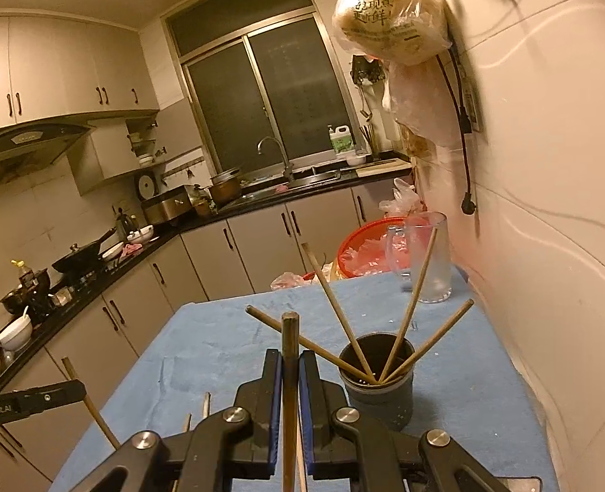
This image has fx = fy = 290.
(1) Please determine how far apart the spot at column 437, row 164 and the spot at column 163, row 419 are. Report lengths in m.
Solution: 1.04 meters
(2) What depth does the camera see the cup at column 380, row 395 at in m?
Solution: 0.25 meters
